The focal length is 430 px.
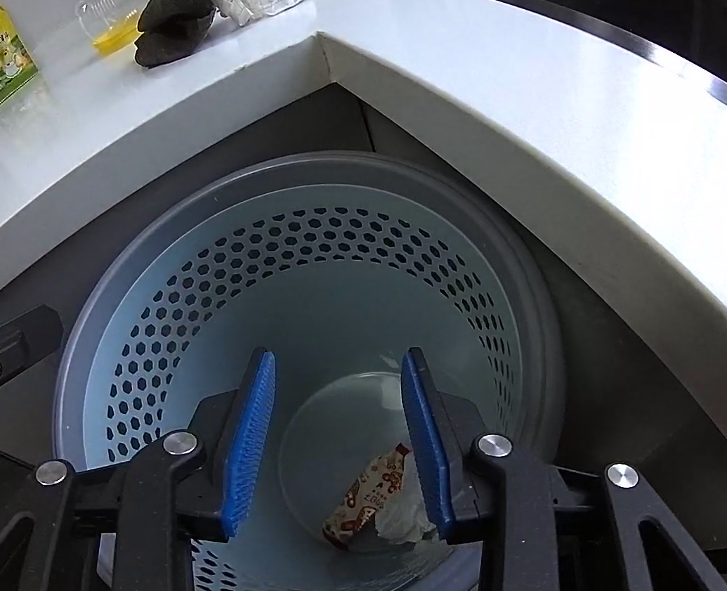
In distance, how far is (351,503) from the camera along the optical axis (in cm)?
36.4

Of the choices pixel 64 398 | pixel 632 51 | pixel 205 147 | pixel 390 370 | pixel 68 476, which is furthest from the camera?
pixel 390 370

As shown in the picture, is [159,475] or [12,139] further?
[12,139]

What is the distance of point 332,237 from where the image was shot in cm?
29.6

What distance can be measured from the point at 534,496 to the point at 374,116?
0.27m

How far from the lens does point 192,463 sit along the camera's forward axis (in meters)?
0.07

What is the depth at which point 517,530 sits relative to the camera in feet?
0.19

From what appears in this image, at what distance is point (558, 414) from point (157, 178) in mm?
248

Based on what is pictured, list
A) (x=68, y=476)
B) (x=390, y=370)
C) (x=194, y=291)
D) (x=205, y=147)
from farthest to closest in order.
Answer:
(x=390, y=370), (x=194, y=291), (x=205, y=147), (x=68, y=476)

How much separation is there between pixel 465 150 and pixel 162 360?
0.809 feet

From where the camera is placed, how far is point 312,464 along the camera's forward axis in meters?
0.41

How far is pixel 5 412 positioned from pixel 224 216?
0.937ft

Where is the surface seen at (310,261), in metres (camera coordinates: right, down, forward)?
(-0.039, -0.025, 0.316)

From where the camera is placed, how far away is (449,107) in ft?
0.50

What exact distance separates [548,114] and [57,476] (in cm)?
17.1

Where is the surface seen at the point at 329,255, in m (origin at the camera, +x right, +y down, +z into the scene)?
(-0.024, -0.029, 0.310)

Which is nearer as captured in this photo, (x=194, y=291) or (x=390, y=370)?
(x=194, y=291)

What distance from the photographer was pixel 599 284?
12.8 centimetres

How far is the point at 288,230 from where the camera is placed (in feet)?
0.96

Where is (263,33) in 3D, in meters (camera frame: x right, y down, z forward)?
(-0.064, -0.171, 0.241)

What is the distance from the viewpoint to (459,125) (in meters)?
0.15

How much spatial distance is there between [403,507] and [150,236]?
0.29 metres

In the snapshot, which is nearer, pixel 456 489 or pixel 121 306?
pixel 456 489
